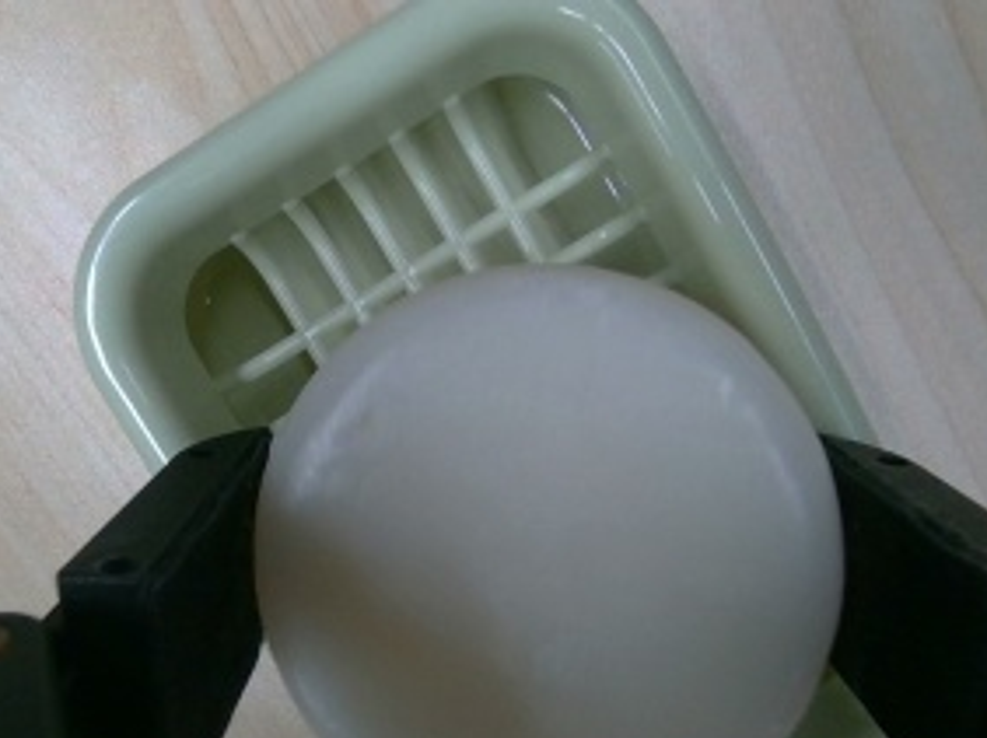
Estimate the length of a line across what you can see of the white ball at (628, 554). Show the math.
True span ≈ 5.8 cm
Opposite edges: (257, 554), (838, 554)
Span in the image = 838 - 257 = 581 px
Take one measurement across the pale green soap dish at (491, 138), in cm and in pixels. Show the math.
True span ≈ 8.2 cm
Opposite edges: (92, 240), (757, 214)
Span in the image = √((757 - 92)² + (240 - 214)²) = 666 px
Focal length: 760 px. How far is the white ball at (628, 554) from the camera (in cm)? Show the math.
Depth = focal length · true span / span in the image = 760 · 5.8 / 581 = 7.6 cm
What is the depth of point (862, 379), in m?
0.127
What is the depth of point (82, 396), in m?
0.134
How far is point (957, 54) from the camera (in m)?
0.117
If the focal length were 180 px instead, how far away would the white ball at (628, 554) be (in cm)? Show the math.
Depth = focal length · true span / span in the image = 180 · 5.8 / 581 = 1.8 cm
